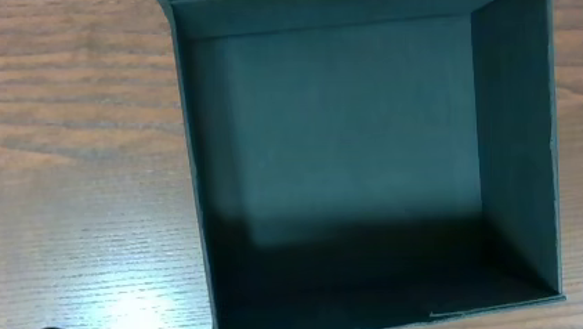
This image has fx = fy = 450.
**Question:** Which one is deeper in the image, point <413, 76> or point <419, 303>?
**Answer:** point <413, 76>

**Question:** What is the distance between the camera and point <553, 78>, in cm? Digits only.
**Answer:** 24.1

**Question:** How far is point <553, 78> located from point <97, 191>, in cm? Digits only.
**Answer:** 27.5

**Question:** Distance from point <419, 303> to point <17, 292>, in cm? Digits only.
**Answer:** 25.9

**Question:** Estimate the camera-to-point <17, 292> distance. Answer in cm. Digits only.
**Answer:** 28.5

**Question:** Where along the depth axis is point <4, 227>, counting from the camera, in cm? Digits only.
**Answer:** 28.2

